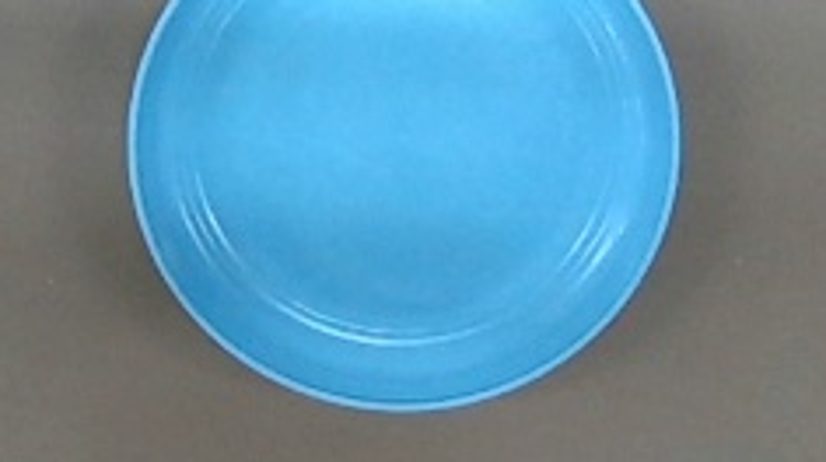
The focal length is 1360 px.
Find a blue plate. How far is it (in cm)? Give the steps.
Position in the image: (407, 134)
Edge pixels: (131, 143), (677, 143)
Apparent size = 677 - 131 = 546 px
True size ≈ 19.7 cm
Depth = focal length × true size / apparent size = 1360 × 19.7 / 546 = 49.1 cm
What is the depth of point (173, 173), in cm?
50.2
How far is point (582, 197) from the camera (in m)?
0.509
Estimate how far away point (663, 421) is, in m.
0.531
